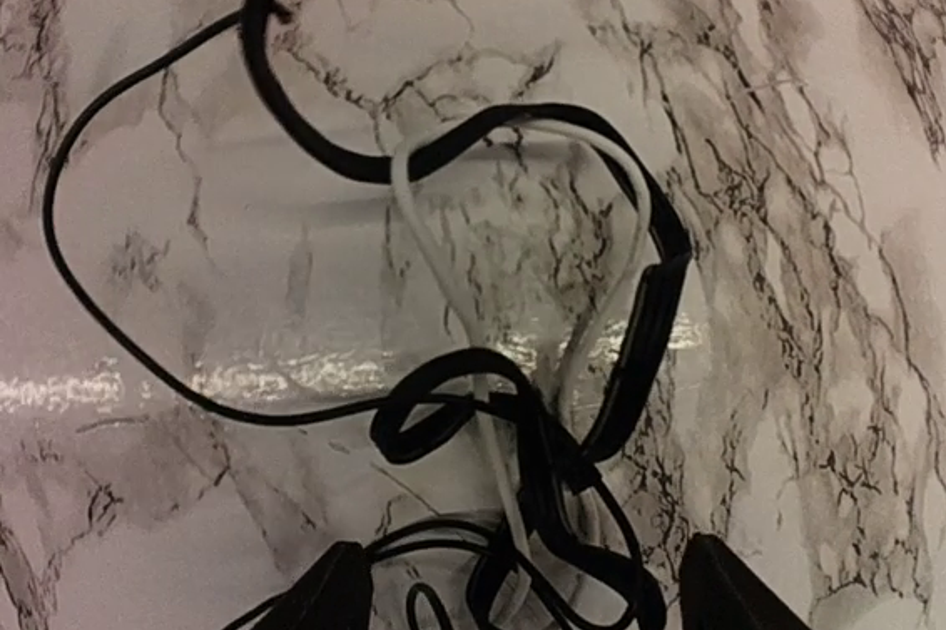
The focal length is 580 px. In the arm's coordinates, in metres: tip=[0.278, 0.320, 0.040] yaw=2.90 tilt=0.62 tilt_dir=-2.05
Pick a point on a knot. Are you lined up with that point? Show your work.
Knot: pixel (552, 535)
Spot straight below the gripper: (505, 529)
Error right in the picture ~ 0.009 m
Error up in the picture ~ -0.001 m
Picture right, in the arm's axes = (cos(yaw), sin(yaw)) = (cos(2.90), sin(2.90)) = (-0.971, 0.239)
Picture up, in the arm's axes = (-sin(yaw), cos(yaw)) = (-0.239, -0.971)
Move = error right * picture right + error up * picture up = 0.009 * (-0.971, 0.239) + (-0.001) * (-0.239, -0.971) = (-0.008, 0.003) m
Target = tip + move = (0.278, 0.320) + (-0.008, 0.003) = (0.270, 0.323) m
Length of the move = sqrt((-0.008)**2 + 0.003**2) = 0.009 m
Lined up (within 0.02 m)? 0.009 < 0.02, so yes
